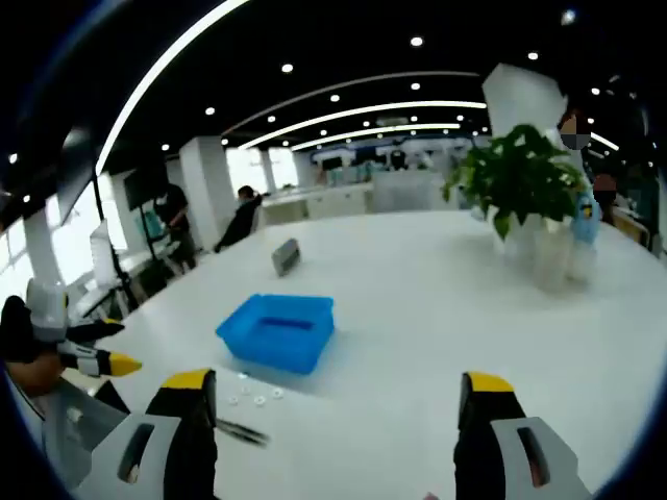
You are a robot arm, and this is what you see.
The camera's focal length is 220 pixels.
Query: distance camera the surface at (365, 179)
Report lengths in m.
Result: It's about 4.53 m away.
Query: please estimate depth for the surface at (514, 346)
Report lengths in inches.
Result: Close to 9 in.
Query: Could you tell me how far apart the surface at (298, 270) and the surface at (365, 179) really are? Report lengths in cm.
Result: Best guess: 441 cm.
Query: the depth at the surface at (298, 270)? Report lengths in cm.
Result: It's 60 cm away.
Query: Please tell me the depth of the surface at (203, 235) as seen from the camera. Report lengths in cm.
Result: I'd say 363 cm.
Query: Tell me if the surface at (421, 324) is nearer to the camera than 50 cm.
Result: Yep.
